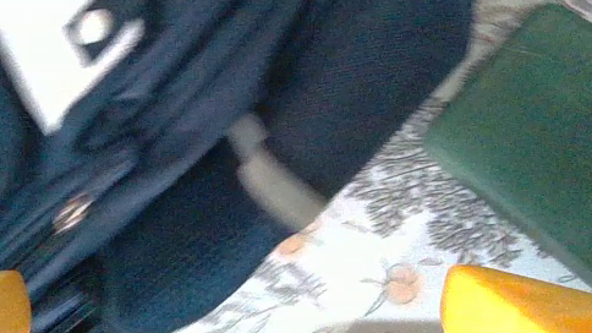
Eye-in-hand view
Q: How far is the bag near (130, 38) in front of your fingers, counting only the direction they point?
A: 10.9 cm.
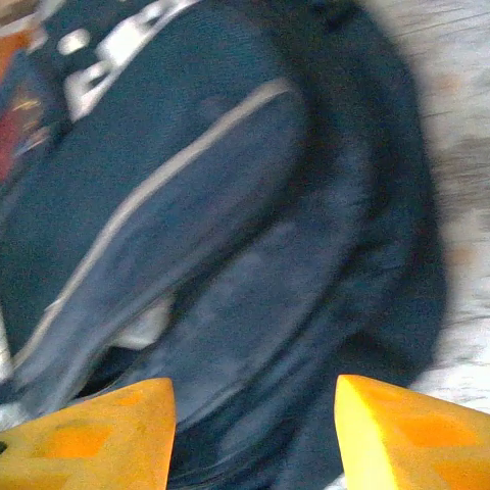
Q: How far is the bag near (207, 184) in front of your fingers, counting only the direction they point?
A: 10.1 cm.
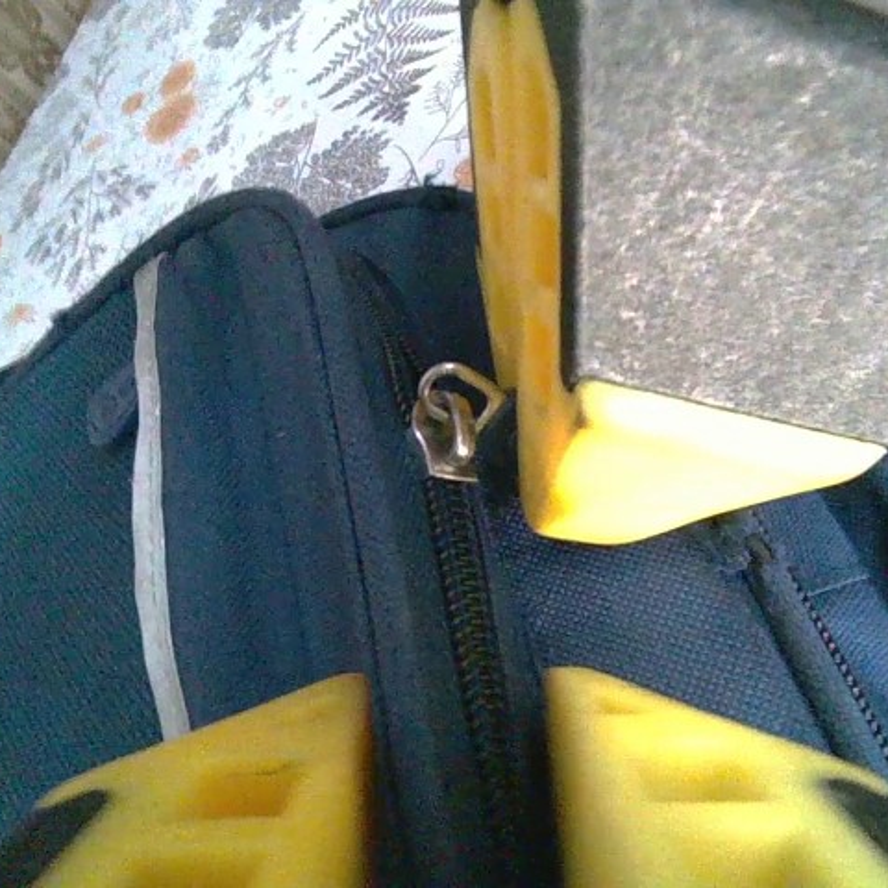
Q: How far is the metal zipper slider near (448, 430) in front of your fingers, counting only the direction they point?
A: 1.9 cm.
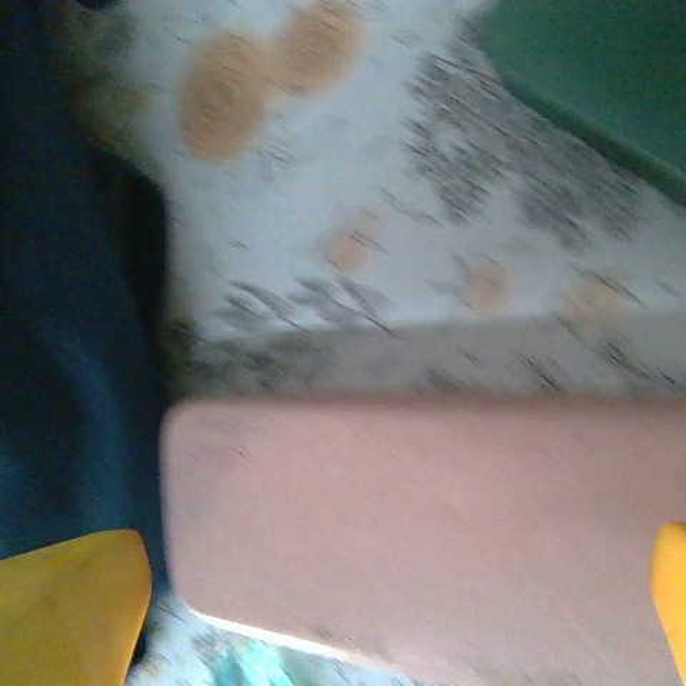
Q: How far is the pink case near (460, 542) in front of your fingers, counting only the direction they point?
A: 2.7 cm.
